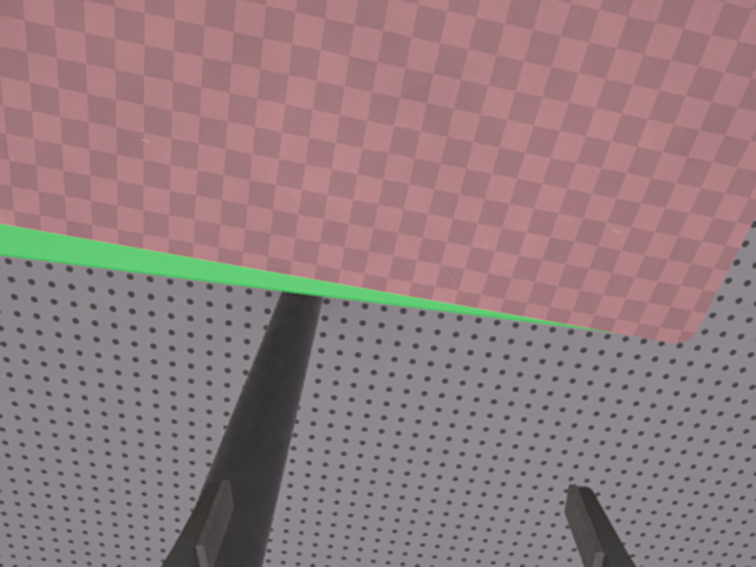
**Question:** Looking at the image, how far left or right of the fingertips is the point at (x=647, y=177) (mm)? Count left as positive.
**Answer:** -114

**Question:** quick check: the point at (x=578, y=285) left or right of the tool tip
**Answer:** right

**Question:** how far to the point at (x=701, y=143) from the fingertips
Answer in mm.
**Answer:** 214

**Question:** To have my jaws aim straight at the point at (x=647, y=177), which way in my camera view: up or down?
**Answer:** up

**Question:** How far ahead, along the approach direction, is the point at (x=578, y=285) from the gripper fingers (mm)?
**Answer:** 161

